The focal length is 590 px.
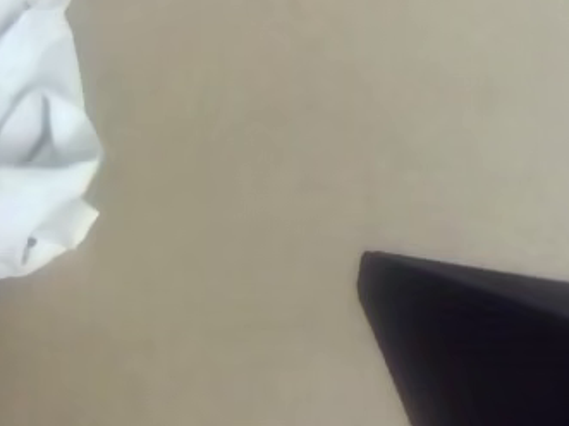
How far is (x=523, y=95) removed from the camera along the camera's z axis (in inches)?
10.20

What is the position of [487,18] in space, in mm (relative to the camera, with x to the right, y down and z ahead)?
(105, -93, 273)

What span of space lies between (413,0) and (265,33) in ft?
0.275

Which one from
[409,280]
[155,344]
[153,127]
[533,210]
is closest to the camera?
[409,280]

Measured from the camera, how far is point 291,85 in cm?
30.2

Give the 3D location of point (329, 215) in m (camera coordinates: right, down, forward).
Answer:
(0.021, 0.001, 0.278)

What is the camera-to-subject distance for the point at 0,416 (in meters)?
0.307

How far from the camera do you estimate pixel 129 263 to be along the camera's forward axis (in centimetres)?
30.5

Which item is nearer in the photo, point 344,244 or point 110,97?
point 344,244

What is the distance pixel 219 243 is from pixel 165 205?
0.127ft

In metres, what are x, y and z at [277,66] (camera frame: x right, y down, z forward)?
(-0.003, -0.077, 0.307)

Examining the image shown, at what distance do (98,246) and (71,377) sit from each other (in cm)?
7.5

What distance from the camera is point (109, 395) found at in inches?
11.37

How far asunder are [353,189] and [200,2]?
154 millimetres

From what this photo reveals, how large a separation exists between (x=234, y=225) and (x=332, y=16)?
12.2 centimetres

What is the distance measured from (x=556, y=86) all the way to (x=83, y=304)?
0.873ft

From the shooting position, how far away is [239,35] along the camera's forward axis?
32.1 cm

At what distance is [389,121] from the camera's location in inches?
10.97

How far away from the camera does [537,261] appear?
0.787 ft

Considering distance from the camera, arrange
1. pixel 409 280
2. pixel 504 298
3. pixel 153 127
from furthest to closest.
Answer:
pixel 153 127 > pixel 409 280 > pixel 504 298

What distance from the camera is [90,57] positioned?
0.356 metres

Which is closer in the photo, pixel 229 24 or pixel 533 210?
pixel 533 210

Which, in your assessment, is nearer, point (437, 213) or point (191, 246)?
point (437, 213)
